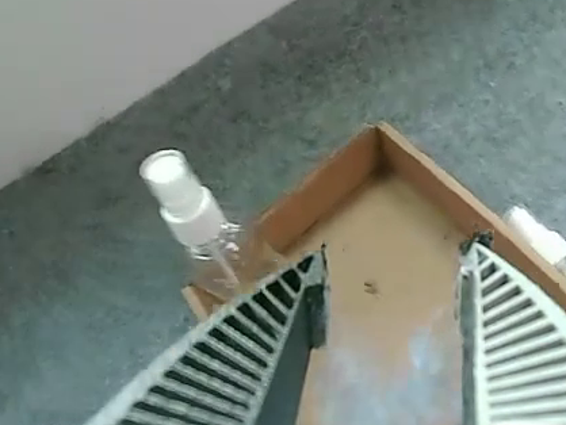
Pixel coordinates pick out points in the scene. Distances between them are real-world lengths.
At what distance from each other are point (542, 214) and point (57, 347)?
309 mm

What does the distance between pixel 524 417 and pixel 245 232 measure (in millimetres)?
230

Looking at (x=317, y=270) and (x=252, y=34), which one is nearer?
(x=317, y=270)

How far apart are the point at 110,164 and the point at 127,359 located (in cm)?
14.7

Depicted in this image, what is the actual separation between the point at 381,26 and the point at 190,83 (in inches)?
5.96

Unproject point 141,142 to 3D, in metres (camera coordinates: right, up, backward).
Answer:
(-0.104, 0.052, -0.460)

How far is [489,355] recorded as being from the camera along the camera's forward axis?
96mm

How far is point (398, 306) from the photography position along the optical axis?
34.9 cm

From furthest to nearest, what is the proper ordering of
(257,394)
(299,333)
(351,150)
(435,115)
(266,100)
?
(266,100)
(435,115)
(351,150)
(299,333)
(257,394)

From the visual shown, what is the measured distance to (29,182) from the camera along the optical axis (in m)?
0.475

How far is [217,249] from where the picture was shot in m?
0.289

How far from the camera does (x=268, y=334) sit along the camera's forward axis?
114 mm

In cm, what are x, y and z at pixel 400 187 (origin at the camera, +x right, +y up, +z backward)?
(7.4, 1.6, -38.0)

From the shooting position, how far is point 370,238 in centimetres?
37.2

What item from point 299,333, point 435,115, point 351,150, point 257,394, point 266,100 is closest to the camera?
point 257,394

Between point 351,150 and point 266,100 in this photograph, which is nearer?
point 351,150

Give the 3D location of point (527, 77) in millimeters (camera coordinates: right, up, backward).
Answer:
(161, 89, -386)

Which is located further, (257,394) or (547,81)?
(547,81)

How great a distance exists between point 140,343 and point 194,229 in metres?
0.147

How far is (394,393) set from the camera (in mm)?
329

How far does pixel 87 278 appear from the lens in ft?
1.384

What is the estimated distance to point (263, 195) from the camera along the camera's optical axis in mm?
409

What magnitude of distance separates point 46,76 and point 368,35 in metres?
0.226
